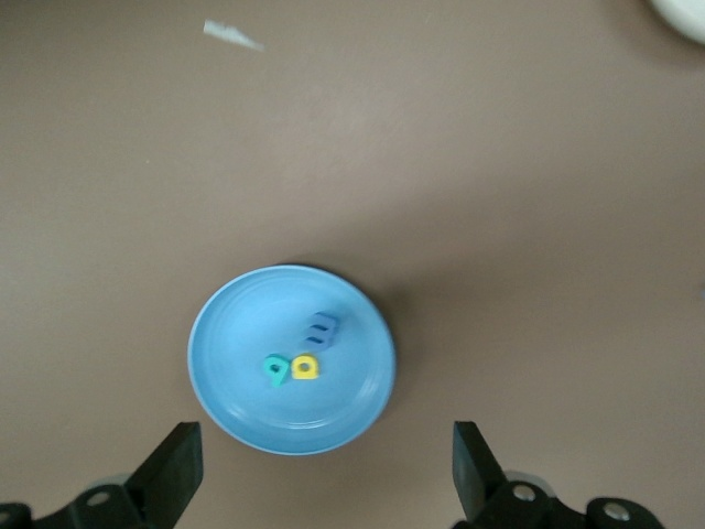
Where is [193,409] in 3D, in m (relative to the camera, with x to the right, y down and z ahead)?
(-0.171, 0.147, 0.447)

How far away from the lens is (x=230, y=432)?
42.4 centimetres

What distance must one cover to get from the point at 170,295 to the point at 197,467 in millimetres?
305

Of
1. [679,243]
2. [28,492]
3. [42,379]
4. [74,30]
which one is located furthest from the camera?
[28,492]

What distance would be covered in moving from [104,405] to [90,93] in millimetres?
310

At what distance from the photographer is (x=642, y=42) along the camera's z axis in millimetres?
370

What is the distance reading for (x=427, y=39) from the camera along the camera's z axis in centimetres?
37.0

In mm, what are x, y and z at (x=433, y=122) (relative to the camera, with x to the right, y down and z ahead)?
(70, -133, 385)

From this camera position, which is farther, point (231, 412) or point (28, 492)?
point (28, 492)

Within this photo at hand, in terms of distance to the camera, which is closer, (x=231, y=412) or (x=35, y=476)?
(x=231, y=412)

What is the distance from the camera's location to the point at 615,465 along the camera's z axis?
1.511 ft

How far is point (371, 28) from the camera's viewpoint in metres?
0.37

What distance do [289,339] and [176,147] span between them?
209 mm

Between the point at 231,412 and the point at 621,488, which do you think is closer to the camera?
the point at 231,412

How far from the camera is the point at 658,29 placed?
36.8 centimetres

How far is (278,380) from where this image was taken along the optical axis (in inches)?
16.73

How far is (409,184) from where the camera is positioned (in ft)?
1.30

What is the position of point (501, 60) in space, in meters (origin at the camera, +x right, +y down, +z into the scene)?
(0.129, -0.184, 0.374)

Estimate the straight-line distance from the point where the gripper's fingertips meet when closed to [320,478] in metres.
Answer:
0.34

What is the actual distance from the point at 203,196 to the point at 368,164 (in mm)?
158

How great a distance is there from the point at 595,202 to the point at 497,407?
0.23 m

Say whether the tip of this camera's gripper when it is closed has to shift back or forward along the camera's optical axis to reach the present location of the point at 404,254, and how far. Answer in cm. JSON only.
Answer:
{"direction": "forward", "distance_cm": 24.7}

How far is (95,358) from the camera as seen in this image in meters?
0.43

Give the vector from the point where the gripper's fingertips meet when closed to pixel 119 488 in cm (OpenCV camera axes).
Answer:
(-5.0, -0.6, -5.6)

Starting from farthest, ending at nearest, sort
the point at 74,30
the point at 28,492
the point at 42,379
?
the point at 28,492, the point at 42,379, the point at 74,30

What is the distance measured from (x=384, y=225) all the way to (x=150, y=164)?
0.23 meters

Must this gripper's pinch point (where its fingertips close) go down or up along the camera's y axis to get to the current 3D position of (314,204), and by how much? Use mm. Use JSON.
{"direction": "up", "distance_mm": 123}
